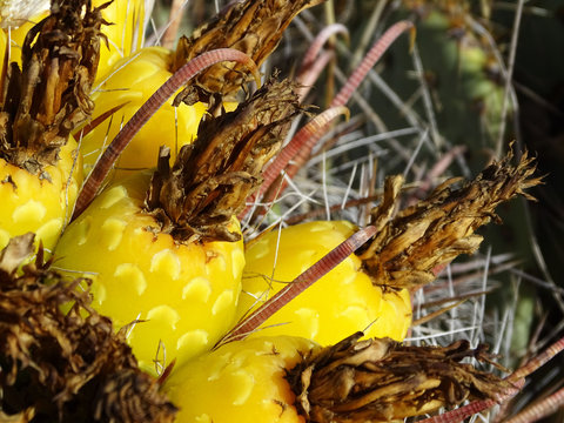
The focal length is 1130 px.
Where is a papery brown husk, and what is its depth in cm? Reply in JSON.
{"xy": [438, 222], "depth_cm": 22.1}
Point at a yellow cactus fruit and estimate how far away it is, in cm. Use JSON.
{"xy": [180, 234], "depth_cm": 19.9}
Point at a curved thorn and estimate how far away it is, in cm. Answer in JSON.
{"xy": [149, 112], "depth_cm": 20.1}
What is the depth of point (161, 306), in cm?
19.7
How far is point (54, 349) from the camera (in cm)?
18.1
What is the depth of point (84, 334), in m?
0.18
